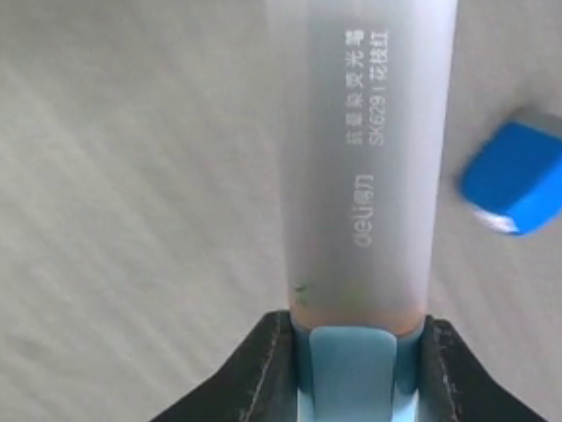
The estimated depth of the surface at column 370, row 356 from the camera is 4.9 inches.
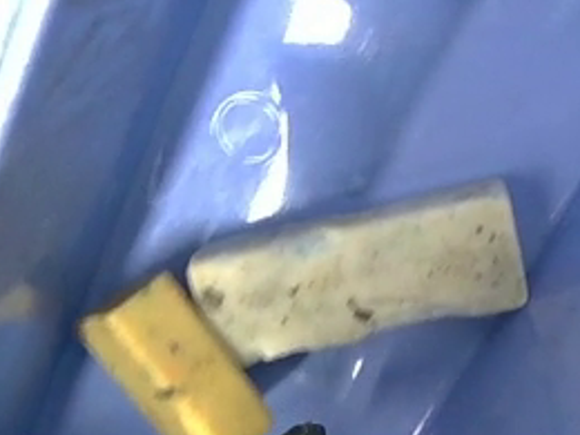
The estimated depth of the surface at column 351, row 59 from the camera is 5.7 inches.
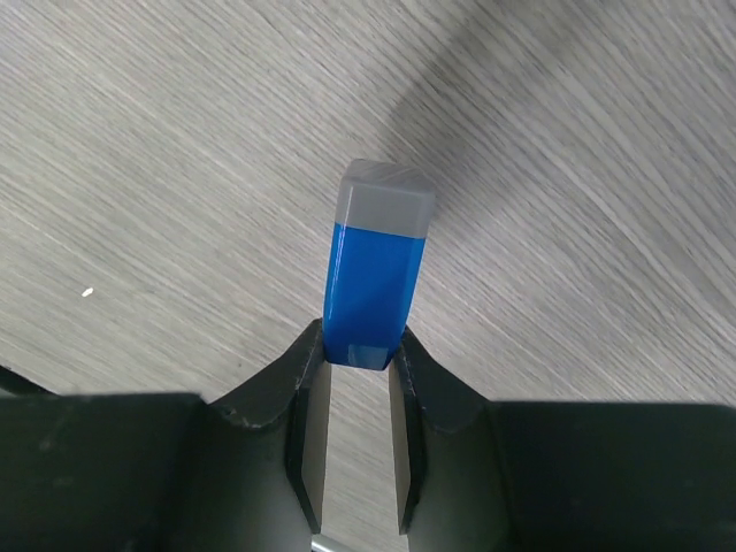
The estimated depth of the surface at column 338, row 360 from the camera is 4.9 inches.
